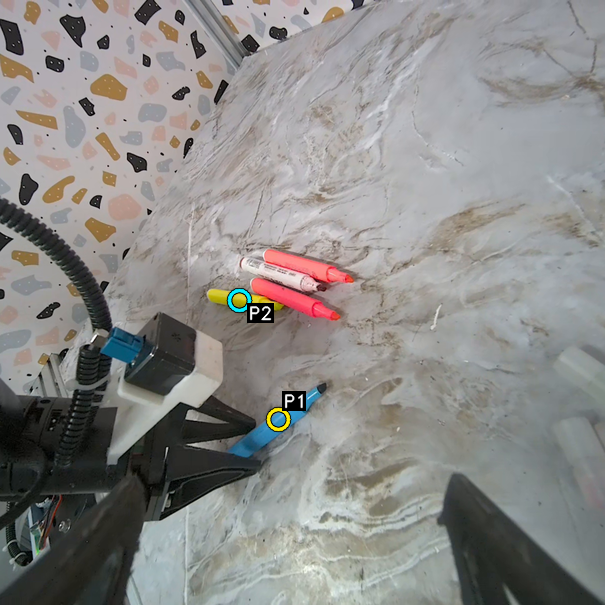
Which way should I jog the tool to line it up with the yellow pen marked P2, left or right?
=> left
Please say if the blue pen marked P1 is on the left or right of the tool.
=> left
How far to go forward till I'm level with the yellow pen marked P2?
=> 267 millimeters
